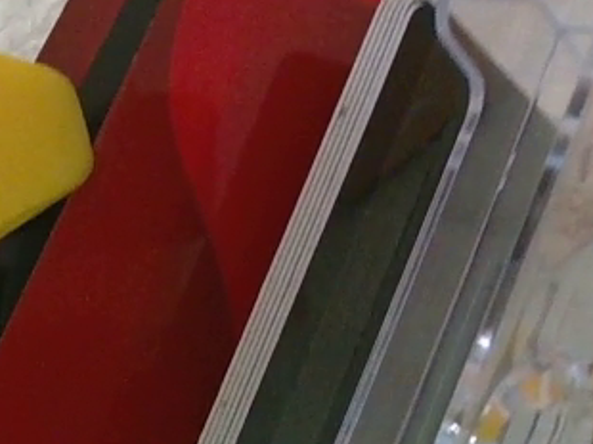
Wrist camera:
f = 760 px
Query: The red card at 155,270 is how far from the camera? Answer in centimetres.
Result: 9.9
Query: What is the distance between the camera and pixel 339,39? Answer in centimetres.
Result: 10.5
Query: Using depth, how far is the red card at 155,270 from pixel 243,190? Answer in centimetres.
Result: 1.6
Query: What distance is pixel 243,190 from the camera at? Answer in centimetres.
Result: 10.2
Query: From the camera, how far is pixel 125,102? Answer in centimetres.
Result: 9.8
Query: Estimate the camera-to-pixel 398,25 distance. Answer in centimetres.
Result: 7.9
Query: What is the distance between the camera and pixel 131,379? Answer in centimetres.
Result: 9.8
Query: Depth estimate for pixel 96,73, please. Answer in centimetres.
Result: 9.8
